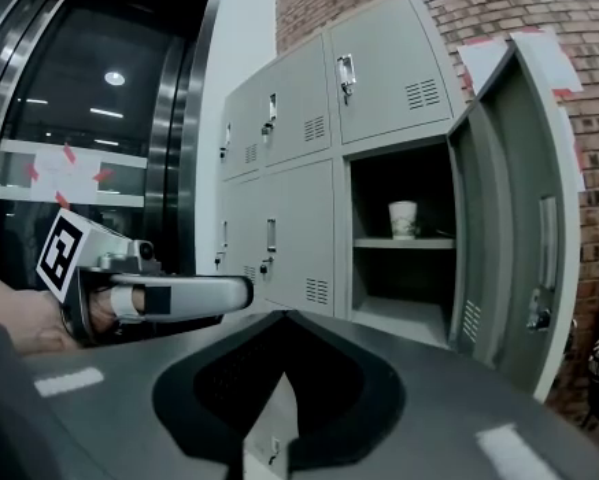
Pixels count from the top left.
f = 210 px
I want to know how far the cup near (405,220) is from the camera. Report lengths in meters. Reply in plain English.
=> Measured from the camera, the cup near (405,220) is 0.458 m away.
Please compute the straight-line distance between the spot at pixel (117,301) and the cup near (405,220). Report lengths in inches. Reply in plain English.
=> Between the spot at pixel (117,301) and the cup near (405,220), the distance is 20.4 in.
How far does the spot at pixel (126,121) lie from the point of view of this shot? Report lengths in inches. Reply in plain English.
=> Looking through the camera, the spot at pixel (126,121) is about 27.9 in away.
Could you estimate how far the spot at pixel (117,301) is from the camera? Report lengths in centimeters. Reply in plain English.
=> The z-distance from the camera to the spot at pixel (117,301) is 12.2 cm.
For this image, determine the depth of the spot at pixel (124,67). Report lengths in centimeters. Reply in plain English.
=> Along the camera's viewing axis, the spot at pixel (124,67) is 63.2 cm out.
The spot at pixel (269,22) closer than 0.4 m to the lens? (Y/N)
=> N
